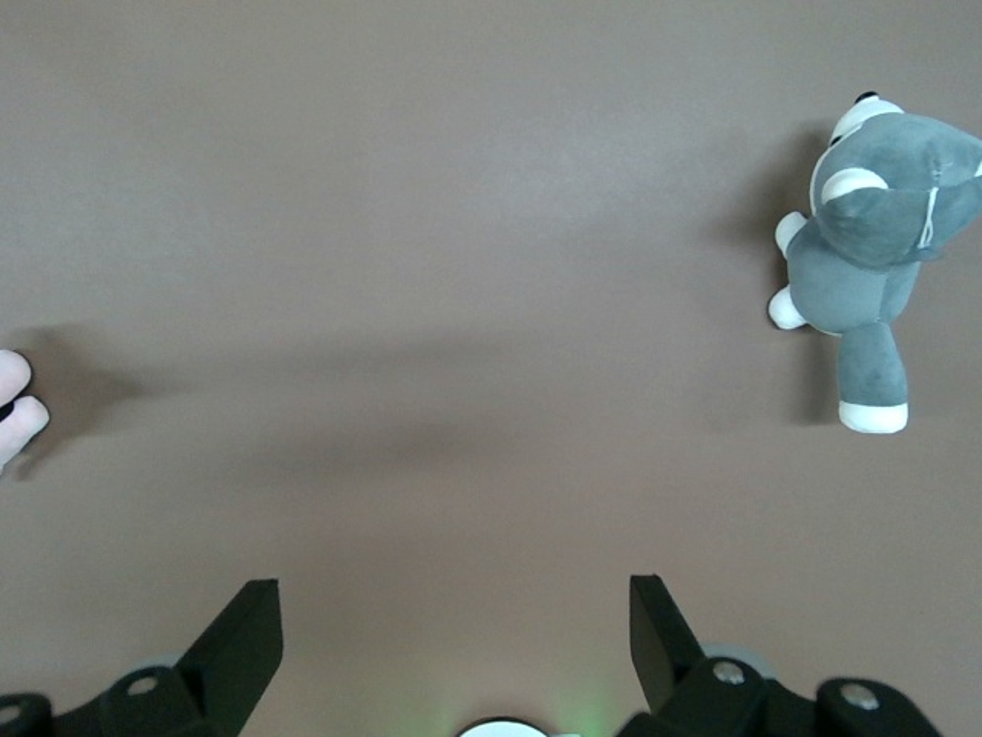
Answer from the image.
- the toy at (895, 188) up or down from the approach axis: up
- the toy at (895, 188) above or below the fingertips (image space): above
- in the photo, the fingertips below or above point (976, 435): below
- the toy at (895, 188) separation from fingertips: 43.6 cm
